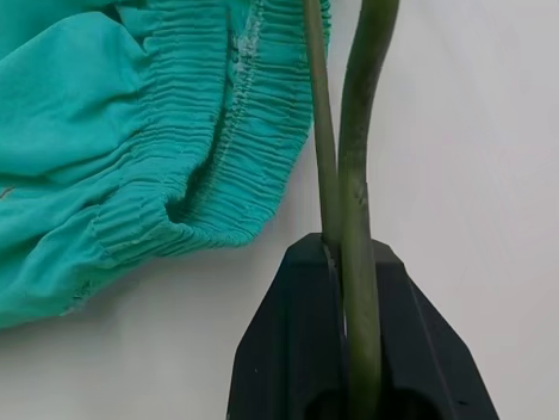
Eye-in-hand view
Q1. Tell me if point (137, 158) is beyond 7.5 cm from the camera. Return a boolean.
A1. True

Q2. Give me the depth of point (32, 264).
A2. Its depth is about 12.1 cm.

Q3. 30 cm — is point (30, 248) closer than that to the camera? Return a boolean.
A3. True

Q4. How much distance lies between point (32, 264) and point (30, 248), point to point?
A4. 0.7 cm or so.

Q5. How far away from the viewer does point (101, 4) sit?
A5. 14.0 cm, roughly.

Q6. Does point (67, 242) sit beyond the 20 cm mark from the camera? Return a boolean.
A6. False

